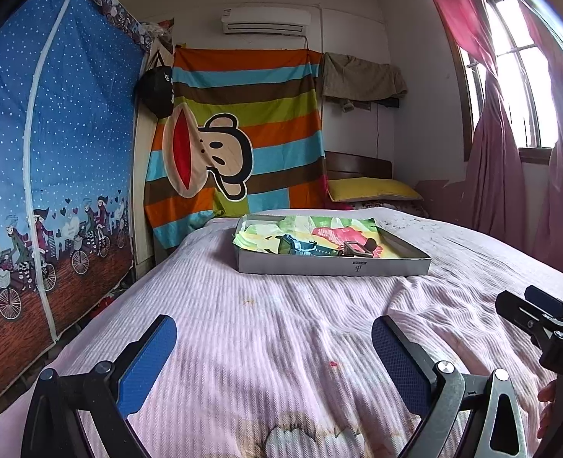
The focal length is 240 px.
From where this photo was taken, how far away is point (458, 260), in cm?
38.2cm.
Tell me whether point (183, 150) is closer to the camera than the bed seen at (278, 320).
Nope.
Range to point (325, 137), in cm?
186.3cm.
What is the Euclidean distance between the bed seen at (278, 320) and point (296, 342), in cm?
3.8cm.
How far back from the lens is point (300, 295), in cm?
27.6cm.
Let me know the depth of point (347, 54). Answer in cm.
169.9cm.
